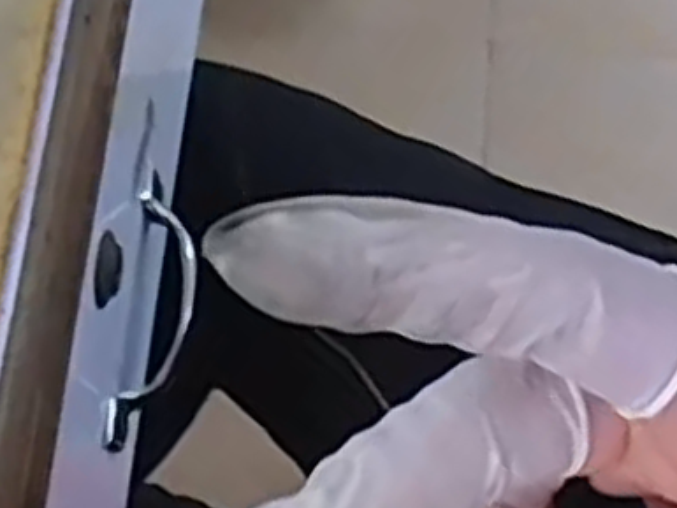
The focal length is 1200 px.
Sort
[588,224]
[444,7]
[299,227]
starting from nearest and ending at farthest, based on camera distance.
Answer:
[299,227], [588,224], [444,7]

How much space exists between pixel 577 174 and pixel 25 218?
36.46 inches

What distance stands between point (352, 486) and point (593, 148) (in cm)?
103.1

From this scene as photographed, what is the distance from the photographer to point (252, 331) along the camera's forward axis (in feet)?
1.826

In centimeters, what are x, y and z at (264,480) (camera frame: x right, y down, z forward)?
(-3.4, 10.3, 55.1)

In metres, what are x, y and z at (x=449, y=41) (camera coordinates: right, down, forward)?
(0.107, -0.204, 1.142)

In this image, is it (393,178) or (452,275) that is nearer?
(452,275)

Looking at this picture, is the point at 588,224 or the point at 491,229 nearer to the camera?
the point at 491,229

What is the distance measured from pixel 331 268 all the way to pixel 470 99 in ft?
3.346

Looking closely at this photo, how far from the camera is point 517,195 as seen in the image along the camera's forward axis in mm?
533

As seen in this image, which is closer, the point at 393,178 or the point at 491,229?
the point at 491,229

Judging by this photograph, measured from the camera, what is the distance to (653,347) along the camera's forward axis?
0.149 m

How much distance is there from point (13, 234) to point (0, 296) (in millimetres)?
15

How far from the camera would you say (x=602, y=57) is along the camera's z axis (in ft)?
3.714

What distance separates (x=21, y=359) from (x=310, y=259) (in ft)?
0.502

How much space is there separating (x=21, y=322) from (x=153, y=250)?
13.8 centimetres

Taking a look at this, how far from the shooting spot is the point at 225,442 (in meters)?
0.553

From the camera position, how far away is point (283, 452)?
1.805ft

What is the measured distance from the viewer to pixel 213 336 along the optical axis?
554 mm

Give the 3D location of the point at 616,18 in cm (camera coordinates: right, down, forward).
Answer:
(26.5, -22.5, 113.4)

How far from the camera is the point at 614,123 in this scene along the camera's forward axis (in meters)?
1.146

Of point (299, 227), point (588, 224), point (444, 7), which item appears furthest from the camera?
point (444, 7)

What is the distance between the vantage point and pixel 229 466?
21.74 inches
